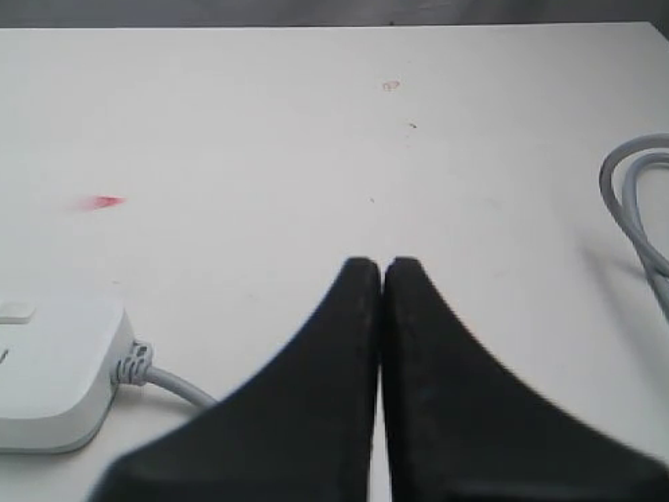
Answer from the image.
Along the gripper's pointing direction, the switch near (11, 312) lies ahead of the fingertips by 171 mm.
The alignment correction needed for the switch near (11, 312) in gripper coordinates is 170 mm to the left and 106 mm down.
